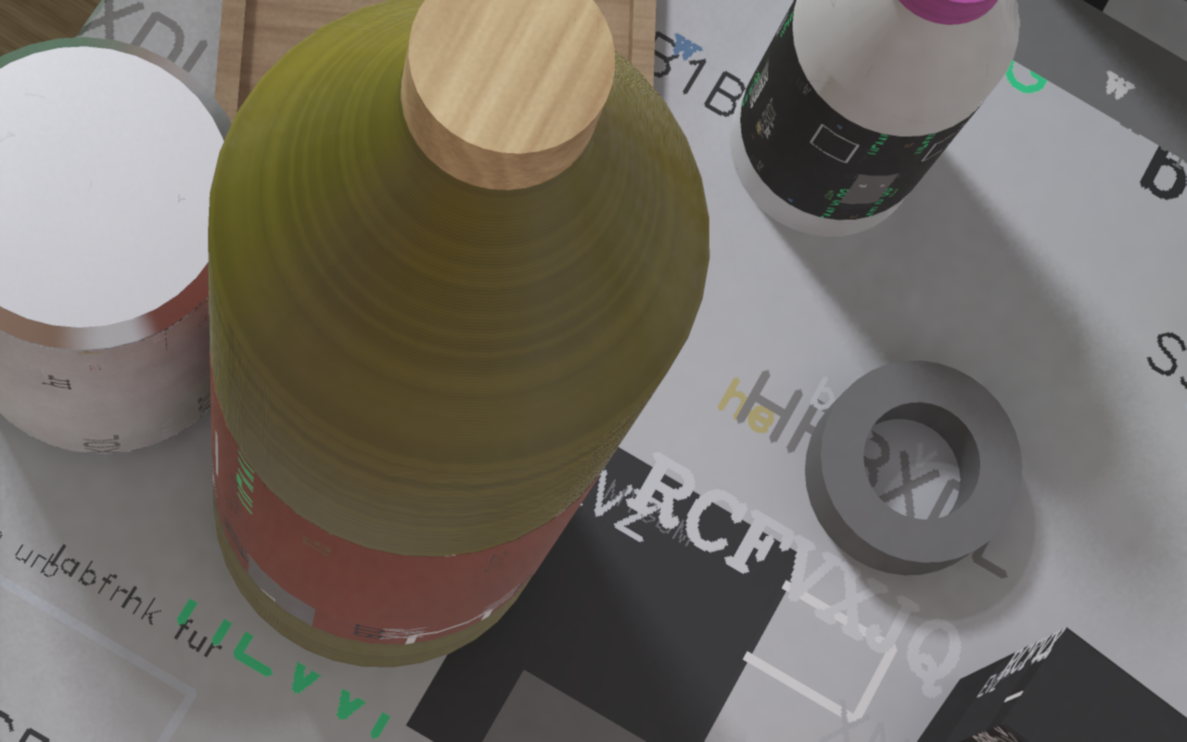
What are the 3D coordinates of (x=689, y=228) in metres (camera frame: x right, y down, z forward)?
(0.017, -0.025, 0.426)

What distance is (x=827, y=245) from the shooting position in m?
0.690

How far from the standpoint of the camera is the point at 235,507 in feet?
1.817

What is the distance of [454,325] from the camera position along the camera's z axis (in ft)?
1.292

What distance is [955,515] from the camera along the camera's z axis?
25.80 inches

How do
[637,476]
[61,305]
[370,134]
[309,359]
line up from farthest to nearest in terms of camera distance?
[637,476] > [61,305] > [309,359] > [370,134]

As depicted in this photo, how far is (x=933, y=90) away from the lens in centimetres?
59.5

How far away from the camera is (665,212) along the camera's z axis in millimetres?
414

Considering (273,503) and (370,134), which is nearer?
(370,134)

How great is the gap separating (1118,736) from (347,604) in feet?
0.593

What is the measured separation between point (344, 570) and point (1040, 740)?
0.552 ft

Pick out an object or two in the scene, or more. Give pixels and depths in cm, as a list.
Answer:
- can [104,243]: 54.7 cm

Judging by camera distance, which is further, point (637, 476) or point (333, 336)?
point (637, 476)

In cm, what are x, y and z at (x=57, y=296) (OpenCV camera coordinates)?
(-11.8, -1.6, 54.3)

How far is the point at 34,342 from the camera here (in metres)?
0.543

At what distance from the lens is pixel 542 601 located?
2.142ft

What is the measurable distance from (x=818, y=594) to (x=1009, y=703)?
0.096 m

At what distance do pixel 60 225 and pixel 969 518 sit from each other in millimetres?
253
